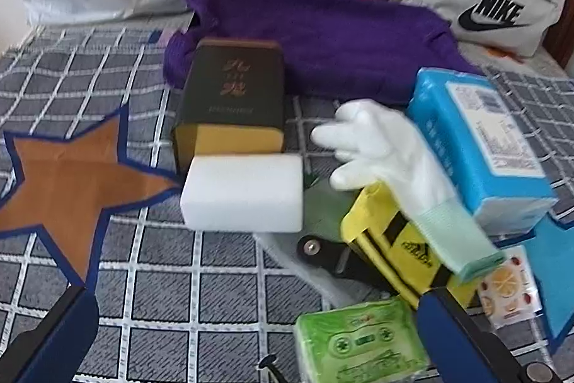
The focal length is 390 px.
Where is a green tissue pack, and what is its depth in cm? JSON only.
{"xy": [365, 349], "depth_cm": 20.0}
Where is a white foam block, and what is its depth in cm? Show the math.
Pixel: (232, 193)
Endpoints: (182, 193), (302, 193)
Span in the image = 302 − 182 = 120 px
Real span ≈ 8.0 cm
Depth = focal length × real span ÷ span in the image = 390 × 8.0 ÷ 120 = 26.0 cm
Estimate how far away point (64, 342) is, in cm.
8.3
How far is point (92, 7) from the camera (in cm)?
44.0
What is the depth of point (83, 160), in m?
0.307
